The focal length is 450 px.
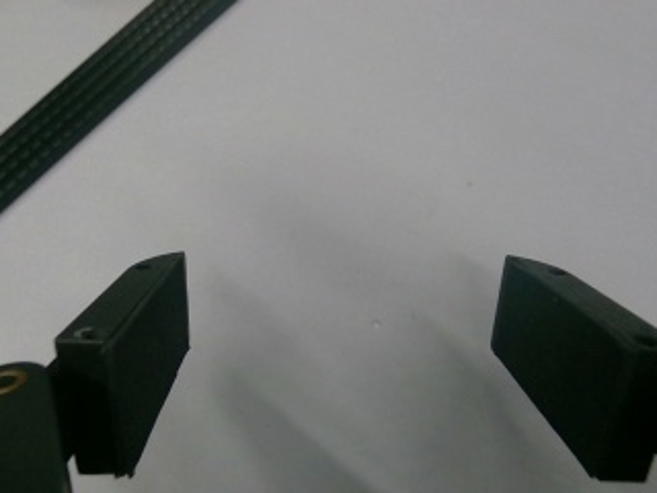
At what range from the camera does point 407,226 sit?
0.440ft

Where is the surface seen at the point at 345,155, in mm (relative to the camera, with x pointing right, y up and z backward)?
(5, 30, -146)

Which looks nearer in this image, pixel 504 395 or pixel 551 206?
pixel 504 395

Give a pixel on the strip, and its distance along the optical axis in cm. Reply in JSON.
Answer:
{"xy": [37, 132], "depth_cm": 14.7}

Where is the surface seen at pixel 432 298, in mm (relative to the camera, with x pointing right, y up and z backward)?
(28, -14, -125)

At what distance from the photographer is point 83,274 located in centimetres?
12.8

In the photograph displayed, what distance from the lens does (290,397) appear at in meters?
0.11

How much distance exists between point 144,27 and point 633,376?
18.5cm

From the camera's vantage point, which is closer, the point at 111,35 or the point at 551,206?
the point at 551,206

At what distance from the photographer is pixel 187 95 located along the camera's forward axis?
15.8 centimetres

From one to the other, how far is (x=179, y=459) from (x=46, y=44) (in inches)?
6.60

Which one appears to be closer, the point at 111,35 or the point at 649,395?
the point at 649,395

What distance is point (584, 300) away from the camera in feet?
0.25

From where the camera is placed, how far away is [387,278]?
0.13 m

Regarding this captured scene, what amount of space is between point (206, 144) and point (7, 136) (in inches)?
2.77

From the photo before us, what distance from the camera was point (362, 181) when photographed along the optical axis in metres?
0.14

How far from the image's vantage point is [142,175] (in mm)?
143

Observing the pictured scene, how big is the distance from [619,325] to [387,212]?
2.94 inches
